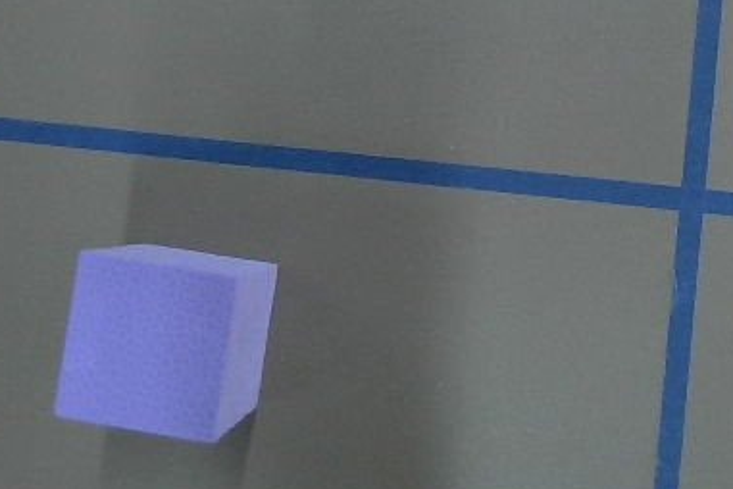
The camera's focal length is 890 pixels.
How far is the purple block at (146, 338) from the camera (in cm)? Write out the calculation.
True span ≈ 7.5 cm
Endpoints: (69, 326), (261, 356)
Span in pixels = √((261 - 69)² + (356 - 326)²) = 194 px
Distance from the camera = focal length × true span / span in pixels = 890 × 7.5 / 194 = 34.4 cm
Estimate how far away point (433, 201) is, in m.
0.380
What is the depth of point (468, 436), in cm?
37.4
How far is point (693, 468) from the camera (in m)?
0.369
